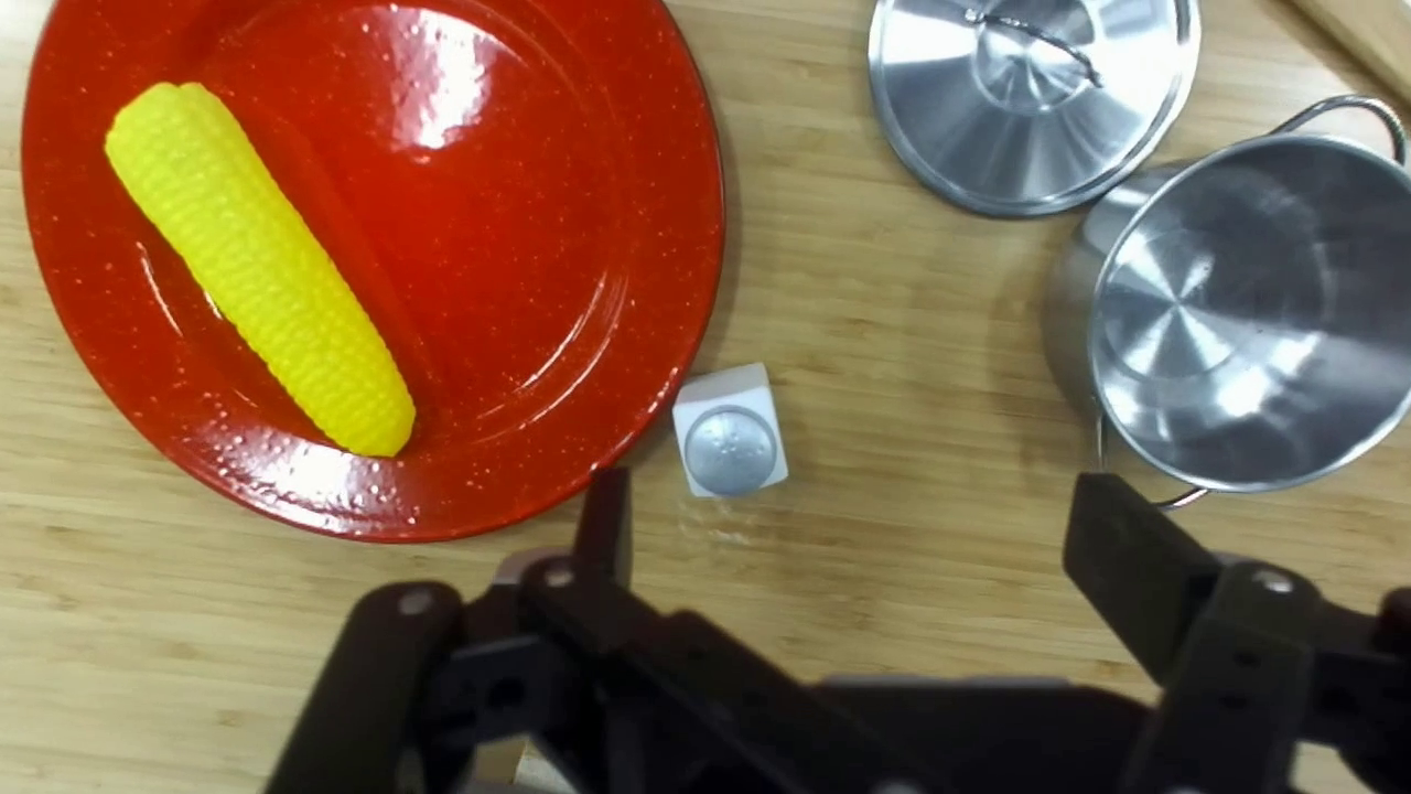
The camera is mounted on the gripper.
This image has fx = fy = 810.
To move the view from the corn cob over to the round steel lid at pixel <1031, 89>, should the frame pan right or left?
Right.

If the corn cob were pushed a little toward the right edge of the frame, would it get farther from the centre?
No.

Suppose a robot must pull the round steel lid, not push it, so it lines up with the image centre. Which side of the round steel lid should the gripper hold, left or right?
Left.

Pulling the red plate at pixel <482, 130> to centre it in the picture: is the trailing edge its right or left side?
Left.

